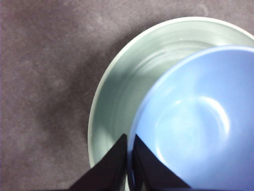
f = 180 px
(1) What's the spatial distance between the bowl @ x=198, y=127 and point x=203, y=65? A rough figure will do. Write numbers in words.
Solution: Sixty-one millimetres
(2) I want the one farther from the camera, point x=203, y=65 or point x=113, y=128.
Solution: Point x=113, y=128
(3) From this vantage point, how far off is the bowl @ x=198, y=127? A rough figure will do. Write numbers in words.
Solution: One hundred sixty-one millimetres
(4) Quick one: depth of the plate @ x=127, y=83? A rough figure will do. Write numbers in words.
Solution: One hundred fifty-nine millimetres
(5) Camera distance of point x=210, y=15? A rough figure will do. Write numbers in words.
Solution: One hundred ninety-four millimetres
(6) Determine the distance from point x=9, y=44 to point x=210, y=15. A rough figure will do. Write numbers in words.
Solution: One hundred ninety-seven millimetres
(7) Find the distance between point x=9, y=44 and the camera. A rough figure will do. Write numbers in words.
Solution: One hundred fifty-four millimetres
